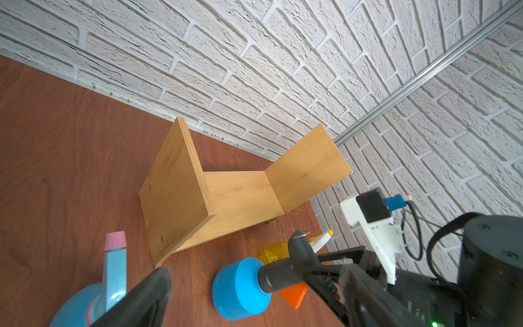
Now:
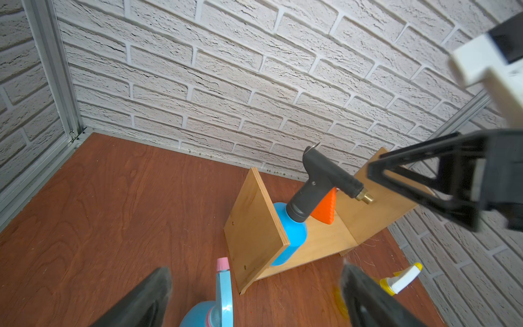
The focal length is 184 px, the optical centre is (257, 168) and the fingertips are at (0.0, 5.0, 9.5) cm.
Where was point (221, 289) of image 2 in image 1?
[108, 274]
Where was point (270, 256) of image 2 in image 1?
[192, 227]
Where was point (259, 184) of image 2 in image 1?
[185, 139]
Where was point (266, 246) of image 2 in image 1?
[188, 215]
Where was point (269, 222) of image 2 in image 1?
[194, 187]
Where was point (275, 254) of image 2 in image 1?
[199, 225]
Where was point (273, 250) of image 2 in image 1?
[197, 220]
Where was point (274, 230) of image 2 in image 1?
[199, 198]
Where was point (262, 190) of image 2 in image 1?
[188, 148]
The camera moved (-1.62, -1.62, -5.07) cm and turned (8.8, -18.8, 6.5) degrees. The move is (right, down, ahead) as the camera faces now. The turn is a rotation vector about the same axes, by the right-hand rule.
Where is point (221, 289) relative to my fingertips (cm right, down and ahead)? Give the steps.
Match in image 1: (108, 274)
Lens distortion: small
Corrected for the turn = (108, 274) rotated by (-8.8, 18.8, -6.5) degrees = (192, 304)
Disparity in x = 192 - 221 = -29 px
Pixels from centre = 192 - 257 = -65 px
Depth = (focal length * move right - pixels from centre * move ahead) / disparity = (184 * (-1.62) - (-65) * (-5.07)) / (-29) = (-298.08 - 329.55) / (-29) = -627.63 / (-29) = 21.6 cm
Right of the camera: about -4.2 cm
Down from the camera: about 13.3 cm
Offset = (right, down, depth) - fingertips = (-4.2, 13.3, 21.6) - (0.0, 5.0, 9.5) = (-4.2, 8.3, 12.1) cm
Between the fingers? no
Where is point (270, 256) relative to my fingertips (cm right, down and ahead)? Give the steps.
Match in image 1: (192, 227)
Lens distortion: small
Corrected for the turn = (192, 227) rotated by (-8.8, 18.8, -6.5) degrees = (261, 260)
Disparity in x = 261 - 270 = -9 px, too small to triangulate
Depth by eye: about 29.5 cm
Right of the camera: about 2.1 cm
Down from the camera: about 13.2 cm
Offset = (right, down, depth) - fingertips = (2.1, 13.2, 29.5) - (0.0, 5.0, 9.5) = (2.1, 8.2, 20.0) cm
Between the fingers? no
